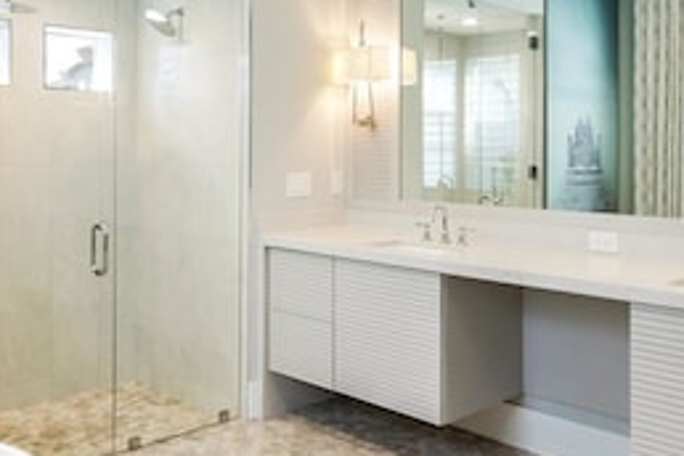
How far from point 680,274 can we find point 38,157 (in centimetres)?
252

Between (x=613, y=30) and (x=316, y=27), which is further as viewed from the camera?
(x=316, y=27)

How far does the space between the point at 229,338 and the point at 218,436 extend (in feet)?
1.49

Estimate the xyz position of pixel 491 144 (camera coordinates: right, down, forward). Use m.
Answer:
(0.68, -0.40, 3.54)

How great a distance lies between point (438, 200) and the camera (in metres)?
3.78

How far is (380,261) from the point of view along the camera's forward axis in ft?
10.5

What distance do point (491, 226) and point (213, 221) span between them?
1321 mm

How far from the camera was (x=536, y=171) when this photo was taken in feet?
11.0

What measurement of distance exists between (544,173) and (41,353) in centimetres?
230

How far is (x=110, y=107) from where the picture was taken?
3.35 meters

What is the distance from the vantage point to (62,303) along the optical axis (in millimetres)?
3347

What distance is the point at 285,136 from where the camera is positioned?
12.5 ft

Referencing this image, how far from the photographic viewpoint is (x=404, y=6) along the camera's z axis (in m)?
3.80

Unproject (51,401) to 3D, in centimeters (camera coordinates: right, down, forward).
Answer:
(-126, 74, 333)

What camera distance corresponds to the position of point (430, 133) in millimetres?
3784

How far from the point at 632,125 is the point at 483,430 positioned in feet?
5.07

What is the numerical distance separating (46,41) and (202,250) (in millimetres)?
1219

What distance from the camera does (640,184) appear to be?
3032 millimetres

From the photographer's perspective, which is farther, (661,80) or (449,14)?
(449,14)

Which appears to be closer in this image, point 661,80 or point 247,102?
point 661,80

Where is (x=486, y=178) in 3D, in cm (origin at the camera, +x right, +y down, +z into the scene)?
(66, -24, 358)
